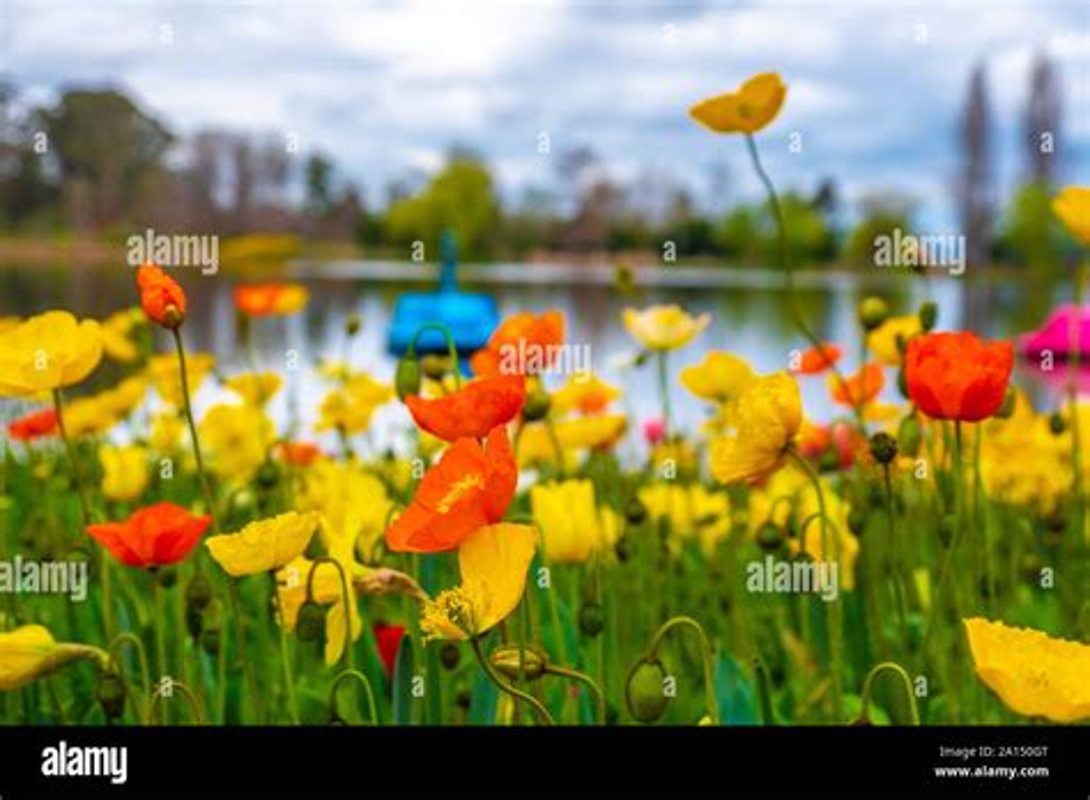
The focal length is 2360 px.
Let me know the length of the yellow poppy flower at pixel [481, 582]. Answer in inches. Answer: 2.7
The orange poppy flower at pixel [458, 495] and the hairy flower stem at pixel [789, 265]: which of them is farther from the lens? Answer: hairy flower stem
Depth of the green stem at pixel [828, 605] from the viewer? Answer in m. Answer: 1.345
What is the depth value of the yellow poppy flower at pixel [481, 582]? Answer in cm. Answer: 105.8
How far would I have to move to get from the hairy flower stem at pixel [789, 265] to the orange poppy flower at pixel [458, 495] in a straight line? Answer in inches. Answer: 12.5
